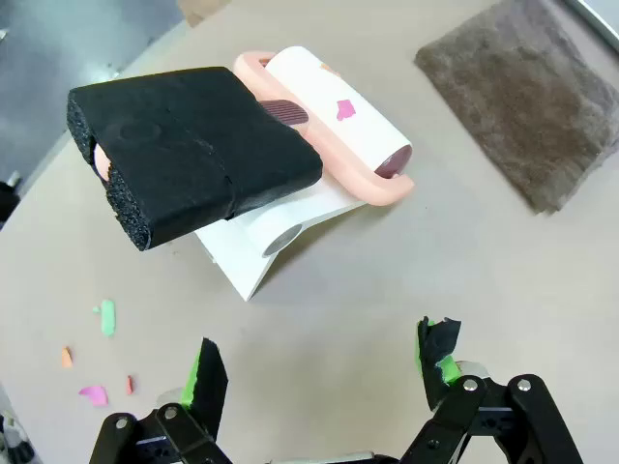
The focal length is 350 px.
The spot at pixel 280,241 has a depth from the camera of 6.4 inches.
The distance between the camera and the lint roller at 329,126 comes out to 7.0 inches.
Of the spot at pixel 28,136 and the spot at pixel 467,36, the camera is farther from the spot at pixel 28,136.
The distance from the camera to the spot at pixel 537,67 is 8.9 inches.
